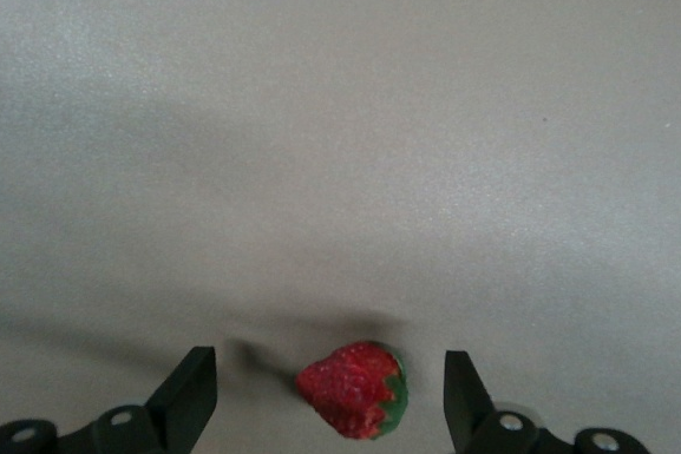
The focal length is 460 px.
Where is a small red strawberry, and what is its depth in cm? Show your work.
Location: (357, 387)
Opposite edges: (330, 356), (395, 425)
Apparent span = √((395 − 330)² + (425 − 356)²) = 95 px
True span ≈ 3.2 cm
Distance from the camera = focal length × true span ÷ apparent span = 460 × 3.2 ÷ 95 = 15.5 cm
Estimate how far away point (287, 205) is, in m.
0.163
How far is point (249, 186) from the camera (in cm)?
16.1
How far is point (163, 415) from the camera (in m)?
0.116
